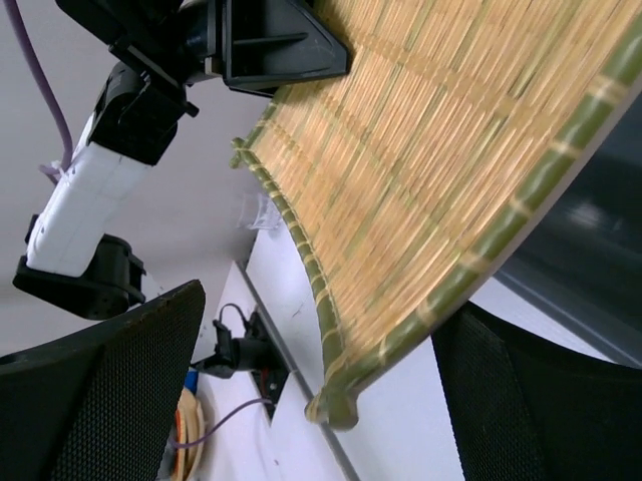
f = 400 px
<question>The spot at (88, 169) and the spot at (567, 453): which one is nearer to the camera?</question>
<answer>the spot at (567, 453)</answer>
<question>how far away is the spot at (245, 332) from the spot at (88, 169)</question>
<answer>approximately 0.571 m</answer>
<question>Compared with the spot at (245, 332), is the spot at (489, 310) closer to the camera?</question>
<answer>yes</answer>
<question>Depth ordering question: the spot at (28, 338) in front of the spot at (384, 411) relative to the camera?</question>
<answer>no</answer>
<question>For this image, determine the depth of the spot at (247, 296).</question>
<answer>approximately 0.881 m</answer>
